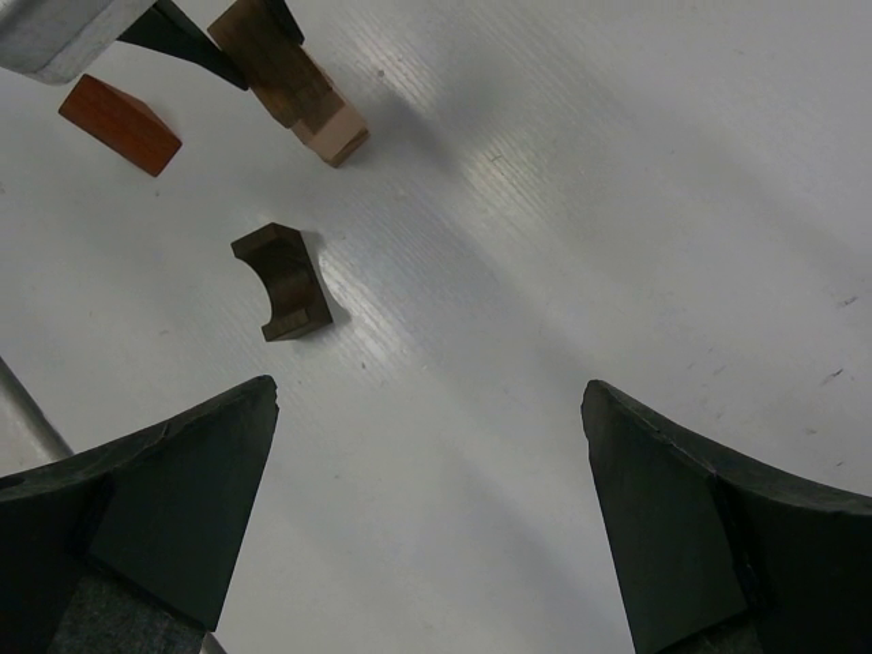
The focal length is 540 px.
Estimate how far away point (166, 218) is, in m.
0.339
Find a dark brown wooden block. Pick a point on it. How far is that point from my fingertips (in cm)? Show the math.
Where the fingertips would meet: at (428, 390), depth: about 14.9 cm
Dark brown wooden block: at (111, 115), depth: about 31.0 cm
Ahead = object depth - fingertip depth = 31.0 - 14.9 = 16.1 cm
Right of the fingertips: about -19.2 cm
Down from the fingertips: about -14.1 cm
Distance = sqrt(ahead^2 + right^2 + down^2) = sqrt(16.1^2 + (-19.2)^2 + (-14.1)^2) = 28.8 cm
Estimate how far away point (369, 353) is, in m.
0.310
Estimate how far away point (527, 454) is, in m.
0.291
